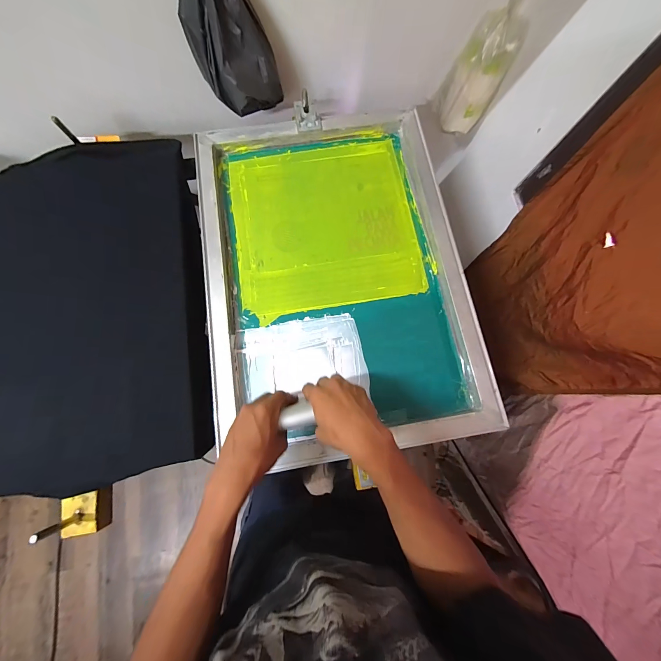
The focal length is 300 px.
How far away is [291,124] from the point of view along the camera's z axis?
0.621 metres

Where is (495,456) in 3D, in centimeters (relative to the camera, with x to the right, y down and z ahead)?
(40.8, 31.2, 73.4)

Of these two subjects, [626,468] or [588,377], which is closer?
[626,468]

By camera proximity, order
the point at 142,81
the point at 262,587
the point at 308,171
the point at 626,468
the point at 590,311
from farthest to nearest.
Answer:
the point at 142,81, the point at 308,171, the point at 590,311, the point at 626,468, the point at 262,587

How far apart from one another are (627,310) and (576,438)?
232 millimetres

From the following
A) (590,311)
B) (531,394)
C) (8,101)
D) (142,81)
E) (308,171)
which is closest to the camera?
(590,311)

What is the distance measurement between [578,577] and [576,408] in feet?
0.850

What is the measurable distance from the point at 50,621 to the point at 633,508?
1.888 m

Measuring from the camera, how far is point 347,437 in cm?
33.3

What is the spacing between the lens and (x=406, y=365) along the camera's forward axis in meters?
0.532

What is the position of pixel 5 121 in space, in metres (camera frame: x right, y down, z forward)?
(-1.199, -0.770, 1.094)

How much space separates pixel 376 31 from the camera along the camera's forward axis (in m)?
0.637

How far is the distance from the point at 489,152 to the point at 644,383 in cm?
64.0

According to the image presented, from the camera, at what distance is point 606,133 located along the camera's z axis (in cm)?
48.6

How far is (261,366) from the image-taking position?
521 millimetres

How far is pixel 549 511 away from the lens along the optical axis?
0.531 meters

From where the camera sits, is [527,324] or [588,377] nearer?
[588,377]

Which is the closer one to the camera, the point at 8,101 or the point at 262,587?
the point at 262,587

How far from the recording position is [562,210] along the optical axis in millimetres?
582

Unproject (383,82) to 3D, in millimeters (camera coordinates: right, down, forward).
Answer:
(128, -599, 717)

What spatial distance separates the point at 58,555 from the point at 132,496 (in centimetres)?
33.5

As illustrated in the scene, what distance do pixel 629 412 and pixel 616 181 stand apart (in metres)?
0.362

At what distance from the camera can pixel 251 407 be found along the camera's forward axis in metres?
0.377
